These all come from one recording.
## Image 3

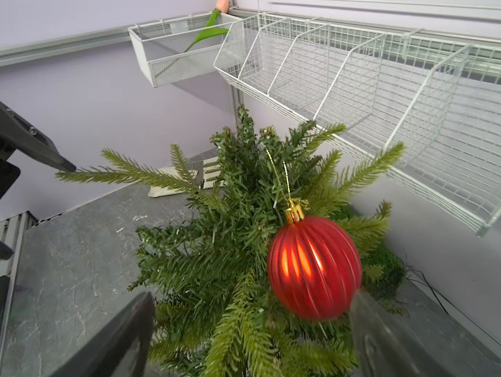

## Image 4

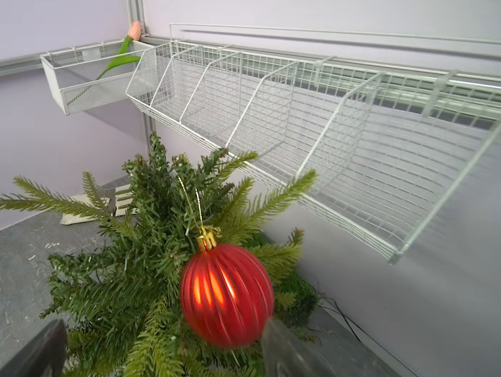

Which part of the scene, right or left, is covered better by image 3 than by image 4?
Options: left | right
left
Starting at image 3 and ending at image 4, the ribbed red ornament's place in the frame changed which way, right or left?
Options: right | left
left
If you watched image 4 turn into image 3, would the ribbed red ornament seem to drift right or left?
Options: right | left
right
